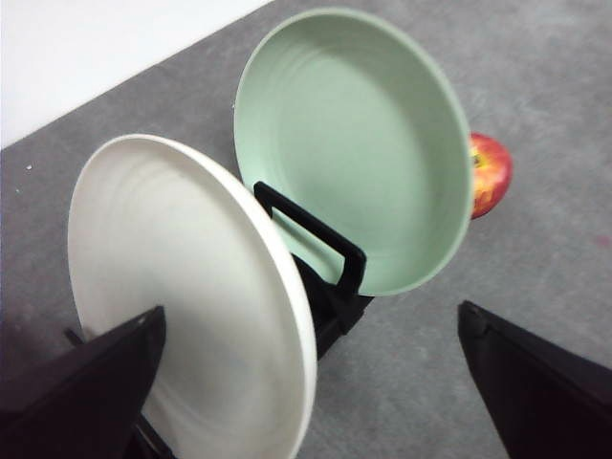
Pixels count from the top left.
### How far is it, along the gripper's heading, from the fingertips to the plate at (349, 120) in millimeters? No need to be exact. Leave out the unit.
204

### To center the gripper on the apple, go left or right?
right

### does the gripper need to shift right to line up with the plate at (349, 120)
(yes/no)
yes

### Teleop check: in the wrist view, should I jog up or down to line up with the plate at (349, 120), and how far in millimeters? No need to be exact. Leave out the unit. Count down as positive.
-37

### how far ahead of the gripper tips is the apple along its axis
I need it in millimeters. No need to be exact. Leave out the unit.
246

